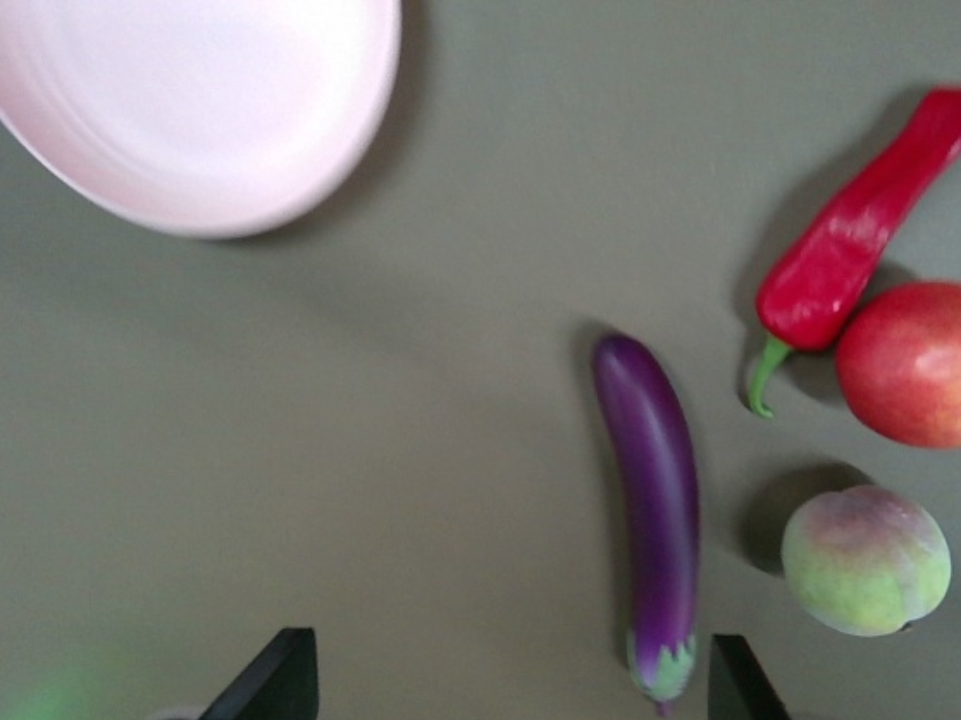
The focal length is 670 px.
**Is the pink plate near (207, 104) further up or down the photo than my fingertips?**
up

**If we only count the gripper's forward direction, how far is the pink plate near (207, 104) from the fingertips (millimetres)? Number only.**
164

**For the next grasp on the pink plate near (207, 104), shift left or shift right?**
left

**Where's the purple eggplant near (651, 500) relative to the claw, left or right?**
right

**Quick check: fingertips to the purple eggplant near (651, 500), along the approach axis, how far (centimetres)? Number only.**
18.4

